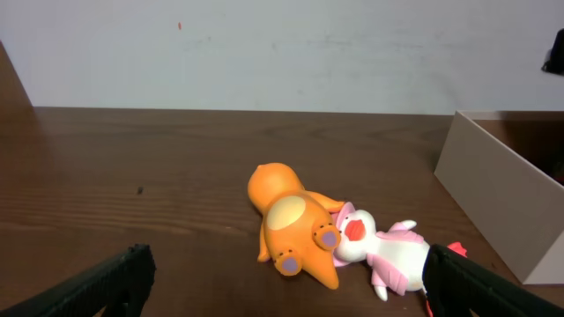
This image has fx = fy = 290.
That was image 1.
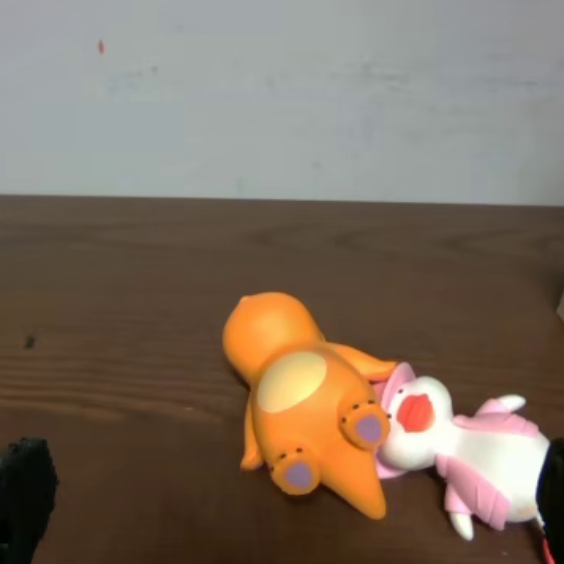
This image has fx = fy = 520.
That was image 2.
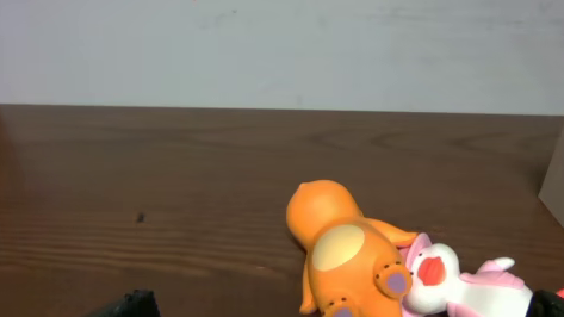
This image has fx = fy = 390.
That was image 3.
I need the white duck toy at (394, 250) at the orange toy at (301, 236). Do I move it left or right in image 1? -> left
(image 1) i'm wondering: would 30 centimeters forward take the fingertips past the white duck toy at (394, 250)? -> yes
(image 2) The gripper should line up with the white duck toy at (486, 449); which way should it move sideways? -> right
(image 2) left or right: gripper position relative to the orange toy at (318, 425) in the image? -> left
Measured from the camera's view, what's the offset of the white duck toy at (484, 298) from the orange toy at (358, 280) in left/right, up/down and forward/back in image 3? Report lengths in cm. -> 8.5 right, then 1.6 down, then 1.2 forward
